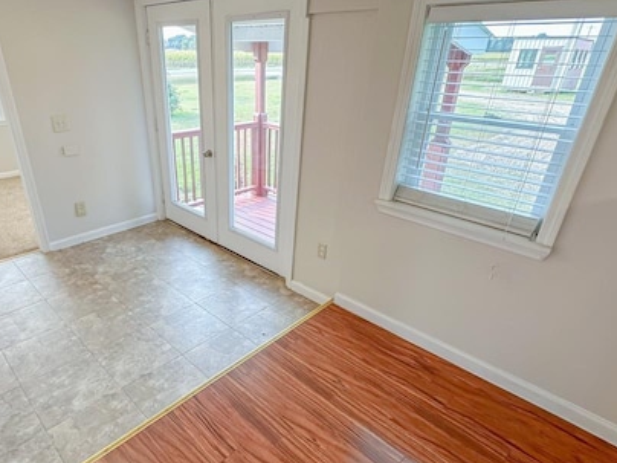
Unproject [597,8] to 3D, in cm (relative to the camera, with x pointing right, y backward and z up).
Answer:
(96, -158, 76)

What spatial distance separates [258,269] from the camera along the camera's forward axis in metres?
3.06

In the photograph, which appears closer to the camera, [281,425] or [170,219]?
[281,425]

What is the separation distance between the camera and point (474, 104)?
6.25ft

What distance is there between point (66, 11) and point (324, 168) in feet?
7.49

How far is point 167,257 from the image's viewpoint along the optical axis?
3104 millimetres

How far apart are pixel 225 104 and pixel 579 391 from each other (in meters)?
2.66

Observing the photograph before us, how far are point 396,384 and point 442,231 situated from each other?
32.3 inches

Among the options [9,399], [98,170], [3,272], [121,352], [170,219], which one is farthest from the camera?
[170,219]

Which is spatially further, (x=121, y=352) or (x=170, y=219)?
(x=170, y=219)

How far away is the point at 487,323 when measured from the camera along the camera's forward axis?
211 centimetres

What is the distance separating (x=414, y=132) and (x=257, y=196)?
2.32 metres

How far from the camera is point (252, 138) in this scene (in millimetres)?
3973

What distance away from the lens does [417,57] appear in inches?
77.1

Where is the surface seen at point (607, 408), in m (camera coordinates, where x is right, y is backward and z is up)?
(1.26, -1.88, -0.78)

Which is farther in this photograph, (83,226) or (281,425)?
(83,226)

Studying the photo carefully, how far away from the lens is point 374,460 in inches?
64.0

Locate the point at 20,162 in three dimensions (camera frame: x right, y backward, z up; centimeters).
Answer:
(-226, -270, 54)

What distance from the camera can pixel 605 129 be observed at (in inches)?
65.3

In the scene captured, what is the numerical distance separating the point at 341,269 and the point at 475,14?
4.77 ft

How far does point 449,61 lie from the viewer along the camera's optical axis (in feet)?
6.34

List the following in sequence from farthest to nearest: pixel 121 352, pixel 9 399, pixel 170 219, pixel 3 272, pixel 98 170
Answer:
pixel 170 219 > pixel 98 170 > pixel 3 272 > pixel 121 352 > pixel 9 399

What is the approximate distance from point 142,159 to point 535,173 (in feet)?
10.2
